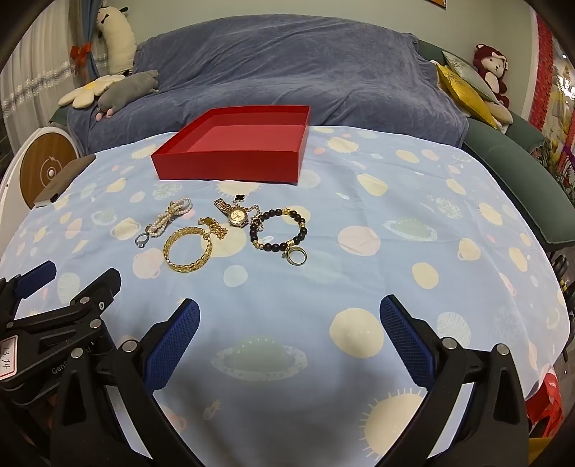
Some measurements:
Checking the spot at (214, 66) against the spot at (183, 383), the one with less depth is the spot at (183, 383).
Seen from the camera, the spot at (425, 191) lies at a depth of 307 millimeters.
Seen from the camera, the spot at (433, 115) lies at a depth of 784 millimeters.
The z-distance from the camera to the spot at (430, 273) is 202 millimeters.
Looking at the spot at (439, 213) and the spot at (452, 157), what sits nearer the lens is the spot at (439, 213).
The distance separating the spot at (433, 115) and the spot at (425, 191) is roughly 844 millimeters.
